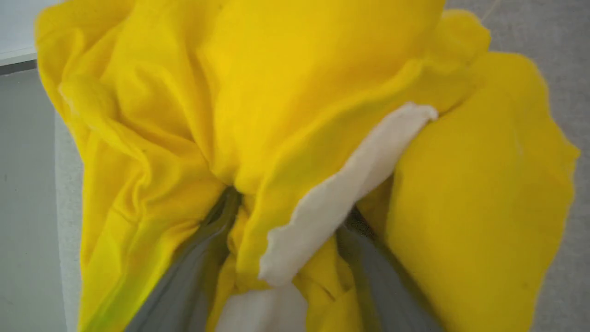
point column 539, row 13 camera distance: 10.7 cm
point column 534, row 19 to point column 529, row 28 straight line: 0.7 cm
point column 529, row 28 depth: 10.7 cm
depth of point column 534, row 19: 10.7 cm
